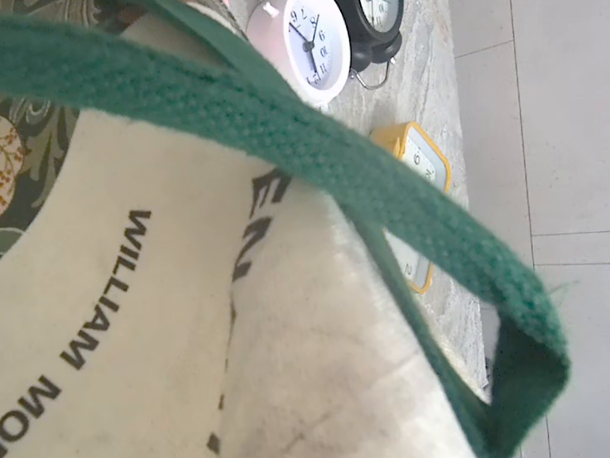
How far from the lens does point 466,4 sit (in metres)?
0.751

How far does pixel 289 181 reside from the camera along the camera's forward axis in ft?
0.290

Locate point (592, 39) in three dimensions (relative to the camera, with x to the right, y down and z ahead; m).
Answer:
(0.313, -0.195, 0.677)

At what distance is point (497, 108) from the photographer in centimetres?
75.2

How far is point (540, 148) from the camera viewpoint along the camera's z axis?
2.399 ft

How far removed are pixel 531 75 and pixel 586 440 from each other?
0.441 meters

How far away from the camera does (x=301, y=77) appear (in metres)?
0.478

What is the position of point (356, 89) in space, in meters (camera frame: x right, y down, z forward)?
(0.046, -0.128, 0.574)

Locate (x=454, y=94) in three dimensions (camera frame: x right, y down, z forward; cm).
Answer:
(18.2, -15.5, 73.9)

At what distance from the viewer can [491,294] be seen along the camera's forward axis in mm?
78

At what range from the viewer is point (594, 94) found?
685mm

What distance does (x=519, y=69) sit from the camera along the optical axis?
0.727m

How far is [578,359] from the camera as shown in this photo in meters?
0.748
